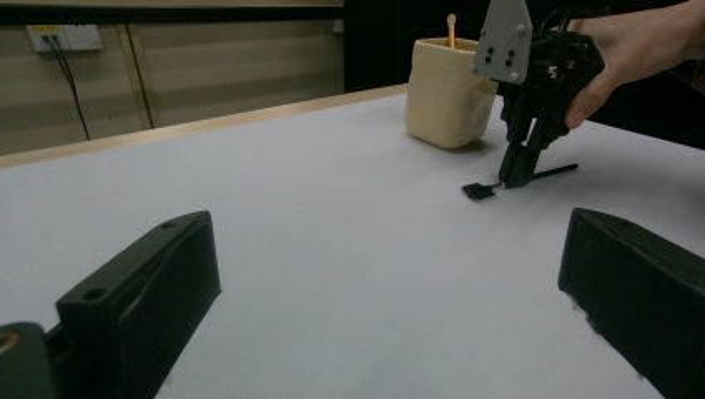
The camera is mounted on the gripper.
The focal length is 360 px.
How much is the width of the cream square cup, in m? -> 0.098 metres.
